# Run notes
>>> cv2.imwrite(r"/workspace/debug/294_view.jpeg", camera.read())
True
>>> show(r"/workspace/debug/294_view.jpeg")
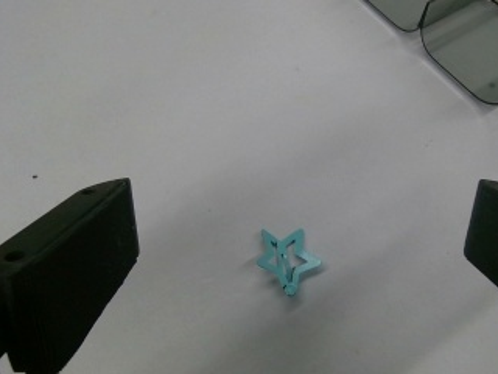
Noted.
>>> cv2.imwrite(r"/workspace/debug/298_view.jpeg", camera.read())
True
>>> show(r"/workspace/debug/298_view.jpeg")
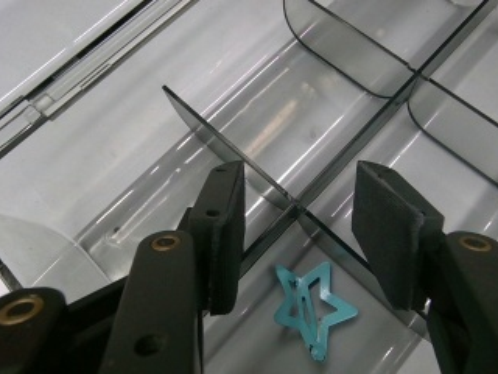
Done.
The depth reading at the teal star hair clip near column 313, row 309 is 10.8 cm.
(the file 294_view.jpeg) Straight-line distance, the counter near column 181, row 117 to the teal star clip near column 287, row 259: 9.5 cm.
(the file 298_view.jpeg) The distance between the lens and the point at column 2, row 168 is 14.4 cm.
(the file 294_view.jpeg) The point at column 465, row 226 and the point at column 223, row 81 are 14.2 cm apart.
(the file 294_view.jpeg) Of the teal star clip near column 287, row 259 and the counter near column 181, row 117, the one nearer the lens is the teal star clip.
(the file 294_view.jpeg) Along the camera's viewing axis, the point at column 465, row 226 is 13.7 cm out.
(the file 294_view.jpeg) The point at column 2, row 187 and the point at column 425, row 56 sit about 23.5 cm from each other.
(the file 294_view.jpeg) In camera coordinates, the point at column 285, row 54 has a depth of 19.2 cm.
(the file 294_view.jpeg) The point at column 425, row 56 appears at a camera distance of 17.6 cm.
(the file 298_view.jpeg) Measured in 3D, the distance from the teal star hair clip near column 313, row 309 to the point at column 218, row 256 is 5.9 cm.
